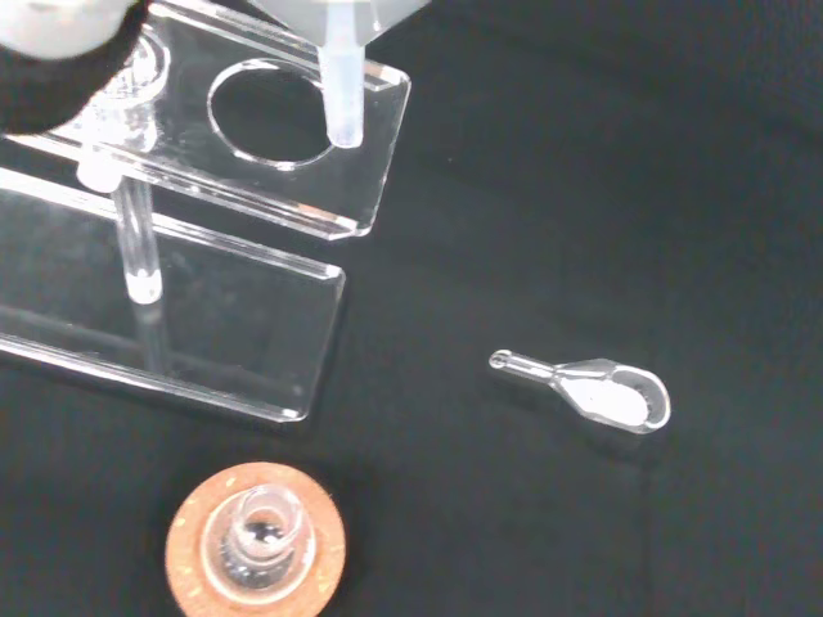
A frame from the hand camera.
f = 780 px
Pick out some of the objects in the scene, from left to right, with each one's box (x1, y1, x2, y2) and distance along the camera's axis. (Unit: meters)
1. clear acrylic stand: [0, 168, 345, 422], 0.421 m
2. clear acrylic stand: [12, 0, 410, 239], 0.273 m
3. clear glass tube: [112, 177, 162, 305], 0.342 m
4. clear glass tube: [202, 485, 316, 605], 0.347 m

